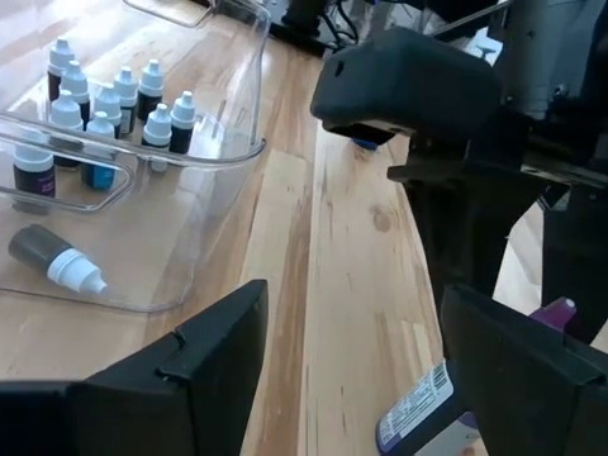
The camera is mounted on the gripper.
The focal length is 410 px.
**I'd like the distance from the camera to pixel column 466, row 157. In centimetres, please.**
12.0 centimetres or so.

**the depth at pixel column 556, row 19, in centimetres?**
The camera is 13.5 centimetres from pixel column 556, row 19.

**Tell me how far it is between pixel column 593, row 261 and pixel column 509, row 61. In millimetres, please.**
Best guess: 89 millimetres.

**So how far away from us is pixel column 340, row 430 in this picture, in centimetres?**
The camera is 20.5 centimetres from pixel column 340, row 430.

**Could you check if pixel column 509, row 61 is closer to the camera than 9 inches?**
yes

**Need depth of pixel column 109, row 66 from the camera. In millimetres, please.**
About 400 millimetres from the camera.

